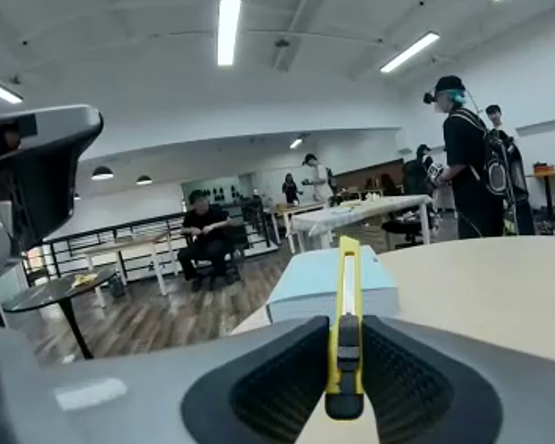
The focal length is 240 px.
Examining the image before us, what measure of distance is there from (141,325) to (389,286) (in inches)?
103.02

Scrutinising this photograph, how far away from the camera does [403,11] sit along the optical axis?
244.0cm

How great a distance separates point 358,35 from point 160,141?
388.2cm

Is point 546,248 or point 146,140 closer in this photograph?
point 546,248

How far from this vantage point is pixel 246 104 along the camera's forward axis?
4.224m

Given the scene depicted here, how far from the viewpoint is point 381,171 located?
230.93 inches

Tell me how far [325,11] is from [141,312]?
182.05 inches

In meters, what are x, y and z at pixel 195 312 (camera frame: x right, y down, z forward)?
(-0.873, 0.934, 2.461)

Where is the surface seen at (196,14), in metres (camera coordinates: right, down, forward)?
(-1.358, -2.873, 2.743)

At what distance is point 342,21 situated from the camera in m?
2.867

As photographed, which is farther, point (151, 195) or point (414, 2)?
point (151, 195)

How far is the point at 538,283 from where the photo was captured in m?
0.285

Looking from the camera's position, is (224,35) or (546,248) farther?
(224,35)

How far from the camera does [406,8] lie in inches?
92.71

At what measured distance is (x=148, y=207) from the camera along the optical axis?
282.47 inches

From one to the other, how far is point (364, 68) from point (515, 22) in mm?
3053

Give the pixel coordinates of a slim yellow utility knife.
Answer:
(347, 314)

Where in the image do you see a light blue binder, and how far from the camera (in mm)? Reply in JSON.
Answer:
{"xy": [320, 276], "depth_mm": 504}

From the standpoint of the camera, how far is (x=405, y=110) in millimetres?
4893
